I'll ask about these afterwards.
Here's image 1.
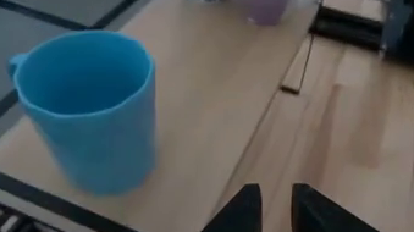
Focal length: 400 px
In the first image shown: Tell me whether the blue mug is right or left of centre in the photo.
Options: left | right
left
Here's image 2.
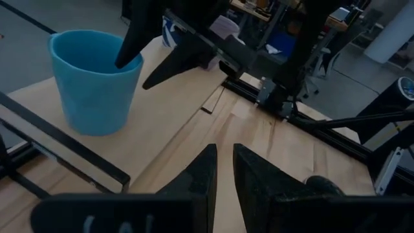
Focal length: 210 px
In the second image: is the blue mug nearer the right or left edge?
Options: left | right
left
